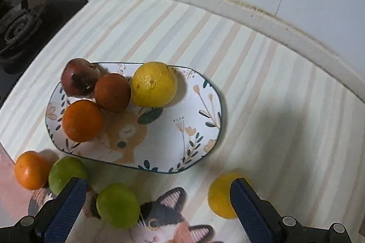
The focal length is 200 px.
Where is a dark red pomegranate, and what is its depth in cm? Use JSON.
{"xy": [79, 77], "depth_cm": 26.7}
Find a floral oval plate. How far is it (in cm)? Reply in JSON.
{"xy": [191, 129], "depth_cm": 27.7}
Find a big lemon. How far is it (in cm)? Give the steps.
Position in the image: (154, 85)
Endpoints: (130, 84), (177, 84)
Apparent size = 177 - 130 = 47 px
Actual size ≈ 6.2 cm
Distance = focal length × actual size / apparent size = 200 × 6.2 / 47 = 26.4 cm
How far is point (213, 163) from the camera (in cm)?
26.6
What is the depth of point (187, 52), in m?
0.331
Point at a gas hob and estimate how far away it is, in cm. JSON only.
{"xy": [7, 26], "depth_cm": 44.5}
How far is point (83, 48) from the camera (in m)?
0.372
